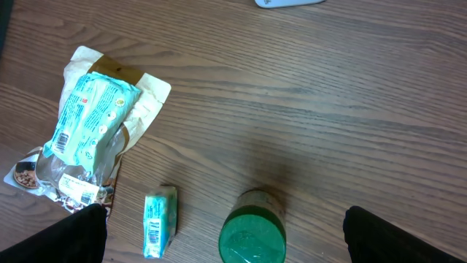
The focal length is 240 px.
Determine whether the small teal packet located at (159, 219) must move left or right to become horizontally centred in the image. right
In the photo, do the fingertips sit to the right or to the left of the green-lidded jar located at (252, 237)? left
Gripper needs to line up with the teal pouch located at (103, 98). Right or left? left
